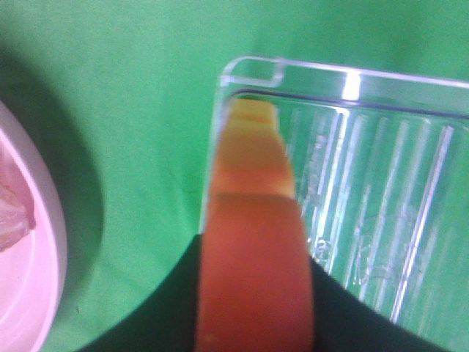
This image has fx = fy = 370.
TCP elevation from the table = 80 millimetres
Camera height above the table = 187 millimetres
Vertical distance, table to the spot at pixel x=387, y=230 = 0 millimetres
